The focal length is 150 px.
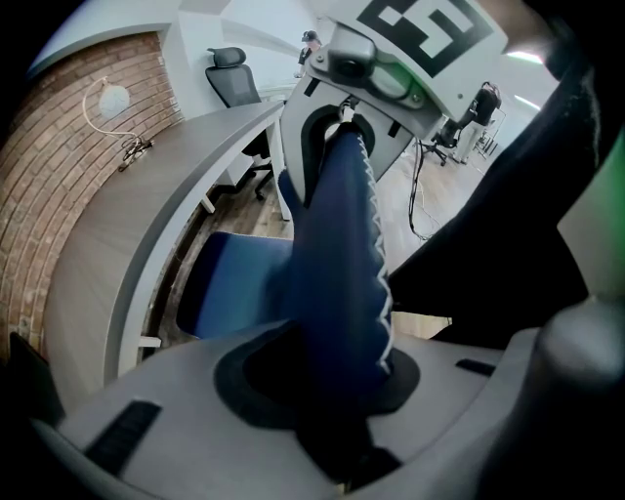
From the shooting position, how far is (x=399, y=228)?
3.385 feet

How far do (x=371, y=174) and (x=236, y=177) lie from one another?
52.98 inches

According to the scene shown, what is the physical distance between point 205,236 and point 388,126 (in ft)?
4.08

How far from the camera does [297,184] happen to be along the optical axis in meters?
0.13

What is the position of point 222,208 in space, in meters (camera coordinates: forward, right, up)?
(1.109, -0.758, 0.345)

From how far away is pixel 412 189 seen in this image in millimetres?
1258

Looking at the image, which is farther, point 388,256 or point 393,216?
point 393,216

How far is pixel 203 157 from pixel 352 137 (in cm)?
27.0

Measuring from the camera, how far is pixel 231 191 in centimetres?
117.2

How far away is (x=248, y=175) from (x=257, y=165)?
150mm

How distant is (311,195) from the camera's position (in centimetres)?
14.0

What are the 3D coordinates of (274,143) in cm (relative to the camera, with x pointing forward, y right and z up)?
(56.7, -16.7, 47.8)

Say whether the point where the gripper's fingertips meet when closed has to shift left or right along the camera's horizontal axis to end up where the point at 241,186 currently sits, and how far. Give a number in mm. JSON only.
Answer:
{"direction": "left", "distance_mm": 646}

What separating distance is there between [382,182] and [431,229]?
641mm

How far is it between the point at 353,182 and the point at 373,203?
0.03 meters

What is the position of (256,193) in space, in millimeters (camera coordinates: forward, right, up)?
(1103, -448, 448)

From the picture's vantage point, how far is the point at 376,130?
9.1 centimetres

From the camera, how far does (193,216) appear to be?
93.3 centimetres

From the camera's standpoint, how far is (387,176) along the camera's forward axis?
135.9cm

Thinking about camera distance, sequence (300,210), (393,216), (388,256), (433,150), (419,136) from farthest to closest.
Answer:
1. (433,150)
2. (393,216)
3. (388,256)
4. (300,210)
5. (419,136)

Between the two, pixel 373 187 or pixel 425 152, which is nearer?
pixel 373 187

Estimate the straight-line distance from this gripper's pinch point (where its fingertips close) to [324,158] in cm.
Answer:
14.2

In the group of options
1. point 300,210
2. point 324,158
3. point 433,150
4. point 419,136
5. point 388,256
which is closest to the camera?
point 419,136

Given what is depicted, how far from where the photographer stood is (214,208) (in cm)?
108.3

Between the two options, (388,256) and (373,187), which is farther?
(388,256)

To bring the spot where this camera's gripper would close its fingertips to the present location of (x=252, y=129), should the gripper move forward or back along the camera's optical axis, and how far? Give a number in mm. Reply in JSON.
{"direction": "forward", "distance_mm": 212}

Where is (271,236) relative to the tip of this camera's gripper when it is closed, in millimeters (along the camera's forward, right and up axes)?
(868, -280, 138)
